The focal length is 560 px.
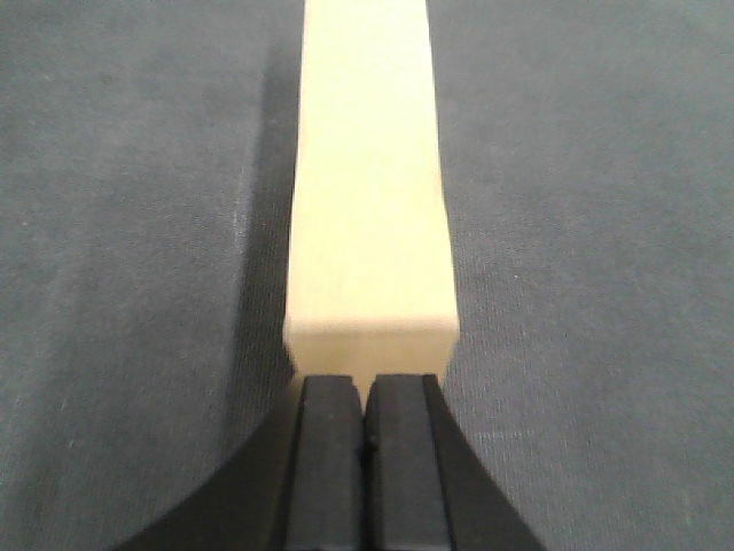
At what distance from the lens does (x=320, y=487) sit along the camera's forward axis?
0.080 meters

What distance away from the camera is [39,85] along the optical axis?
0.411 metres

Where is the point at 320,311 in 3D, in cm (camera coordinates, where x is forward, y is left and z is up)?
(13.8, 0.7, -1.5)

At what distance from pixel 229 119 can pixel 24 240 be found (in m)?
0.152

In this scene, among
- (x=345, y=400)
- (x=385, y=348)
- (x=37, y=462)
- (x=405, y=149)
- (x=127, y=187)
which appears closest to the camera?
(x=345, y=400)

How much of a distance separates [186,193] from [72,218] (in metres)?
0.069

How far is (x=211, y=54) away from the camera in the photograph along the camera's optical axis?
0.436 meters

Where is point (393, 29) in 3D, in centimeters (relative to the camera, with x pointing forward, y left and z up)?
(20.9, -1.6, 8.2)

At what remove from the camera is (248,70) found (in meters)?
0.430

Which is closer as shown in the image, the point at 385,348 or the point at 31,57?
the point at 385,348

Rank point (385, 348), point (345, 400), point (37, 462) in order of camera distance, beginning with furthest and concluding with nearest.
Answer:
point (37, 462)
point (385, 348)
point (345, 400)

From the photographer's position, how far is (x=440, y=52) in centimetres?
45.4

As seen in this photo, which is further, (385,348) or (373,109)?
(373,109)

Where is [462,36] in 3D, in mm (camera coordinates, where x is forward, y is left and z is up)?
(468, -92, 177)

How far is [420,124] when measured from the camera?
0.584ft

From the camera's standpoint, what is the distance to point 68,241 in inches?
13.67

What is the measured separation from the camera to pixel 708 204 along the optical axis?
39.5 centimetres

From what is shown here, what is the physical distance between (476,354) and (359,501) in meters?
0.260

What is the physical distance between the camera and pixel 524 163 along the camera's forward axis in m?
0.402

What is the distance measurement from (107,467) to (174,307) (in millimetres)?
90

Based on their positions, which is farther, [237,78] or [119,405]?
[237,78]

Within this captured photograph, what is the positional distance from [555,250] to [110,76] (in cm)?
33.7

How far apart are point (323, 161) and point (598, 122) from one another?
0.322m
